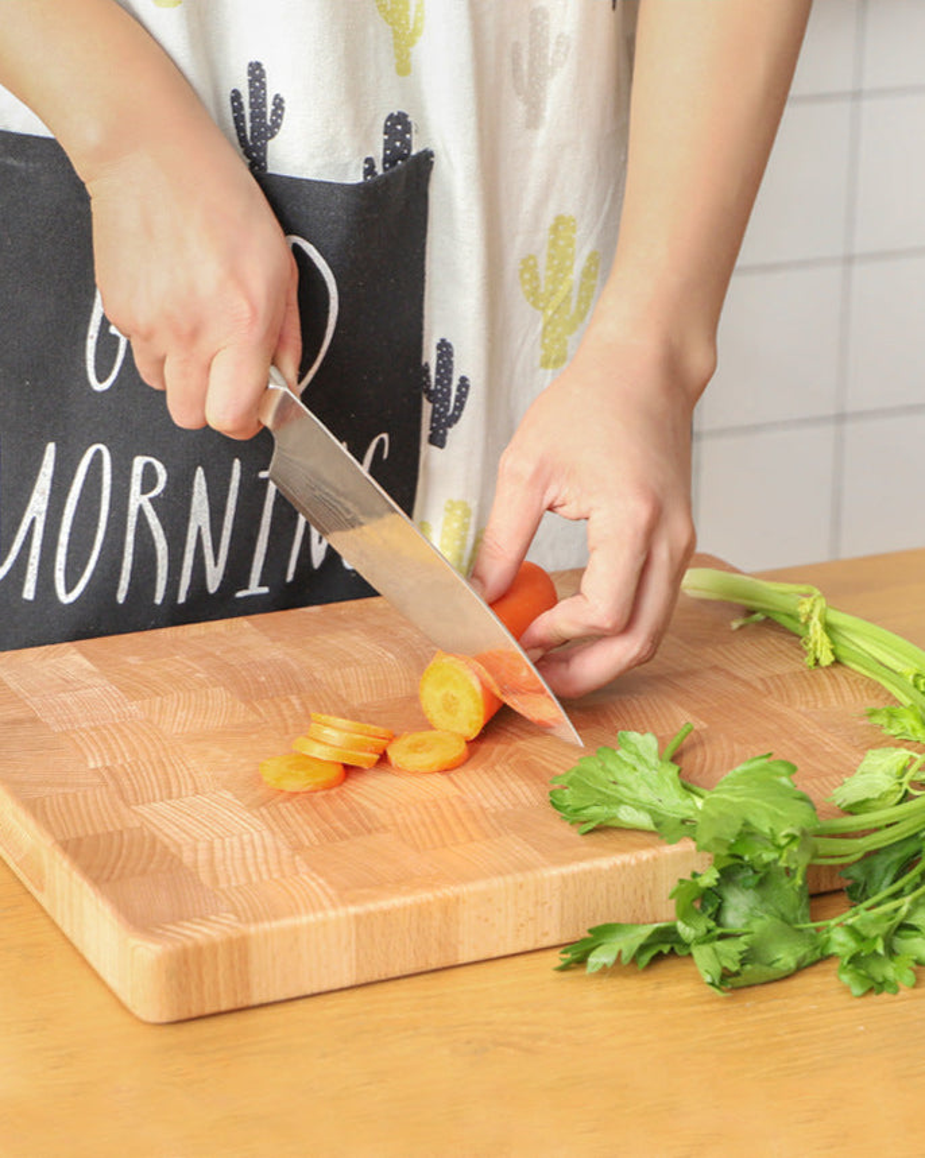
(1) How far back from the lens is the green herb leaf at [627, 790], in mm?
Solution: 906
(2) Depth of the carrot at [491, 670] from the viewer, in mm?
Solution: 1002
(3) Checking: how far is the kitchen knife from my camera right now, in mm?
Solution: 1010
